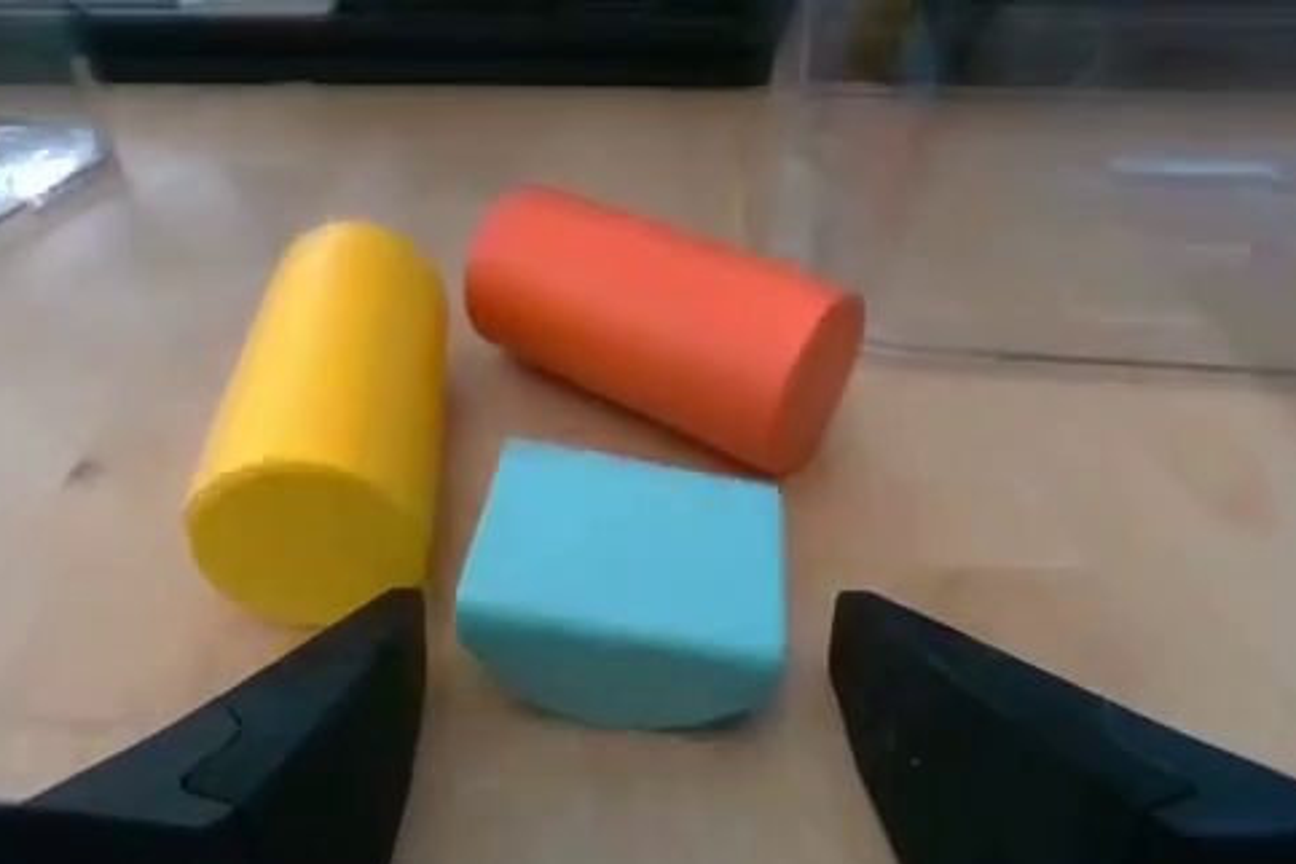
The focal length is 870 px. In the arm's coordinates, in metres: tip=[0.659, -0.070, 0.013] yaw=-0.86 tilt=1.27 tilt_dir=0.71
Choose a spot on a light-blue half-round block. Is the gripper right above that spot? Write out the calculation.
Light-blue half-round block: pixel (621, 583)
Spot straight below the gripper: (630, 642)
Error right in the image: about -0.002 m
Error up in the image: about -0.002 m
Image right, in the arm's axes = (cos(yaw), sin(yaw)) = (cos(-0.86), sin(-0.86)) = (0.652, -0.758)
Image up, in the arm's axes = (-sin(yaw), cos(yaw)) = (0.758, 0.652)
Move = error right * image right + error up * image up = -0.002 * (0.652, -0.758) + (-0.002) * (0.758, 0.652) = (-0.003, 0.000) m
New position = tip + move = (0.659, -0.070) + (-0.003, 0.000) = (0.656, -0.070) m
Length of the move = sqrt((-0.003)^2 + 0.000^2) = 0.003 m
Lined up (within 0.02 m)? 0.003 < 0.02, so yes
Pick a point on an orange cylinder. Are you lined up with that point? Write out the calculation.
Orange cylinder: pixel (664, 320)
Spot straight below the gripper: (630, 642)
Error right in the image: about 0.007 m
Error up in the image: about 0.045 m
Image right, in the arm's axes = (cos(yaw), sin(yaw)) = (cos(-0.86), sin(-0.86)) = (0.652, -0.758)
Image up, in the arm's axes = (-sin(yaw), cos(yaw)) = (0.758, 0.652)
Move = error right * image right + error up * image up = 0.007 * (0.652, -0.758) + 0.045 * (0.758, 0.652) = (0.039, 0.024) m
New position = tip + move = (0.659, -0.070) + (0.039, 0.024) = (0.698, -0.046) m
Length of the move = sqrt(0.039^2 + 0.024^2) = 0.046 m
Lined up (within 0.02 m)? 0.046 >= 0.02, so no
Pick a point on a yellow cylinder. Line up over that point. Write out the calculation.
Yellow cylinder: pixel (323, 417)
Spot straight below the gripper: (630, 642)
Error right in the image: about -0.037 m
Error up in the image: about 0.016 m
Image right, in the arm's axes = (cos(yaw), sin(yaw)) = (cos(-0.86), sin(-0.86)) = (0.652, -0.758)
Image up, in the arm's axes = (-sin(yaw), cos(yaw)) = (0.758, 0.652)
Move = error right * image right + error up * image up = -0.037 * (0.652, -0.758) + 0.016 * (0.758, 0.652) = (-0.012, 0.038) m
New position = tip + move = (0.659, -0.070) + (-0.012, 0.038) = (0.647, -0.032) m
Length of the move = sqrt((-0.012)^2 + 0.038^2) = 0.040 m
Already lined up (within 0.02 m)? 0.040 >= 0.02, so no
